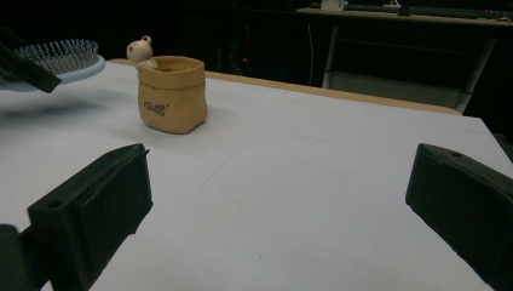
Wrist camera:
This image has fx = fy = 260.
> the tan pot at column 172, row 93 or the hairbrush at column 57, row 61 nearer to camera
The tan pot, by the look of it.
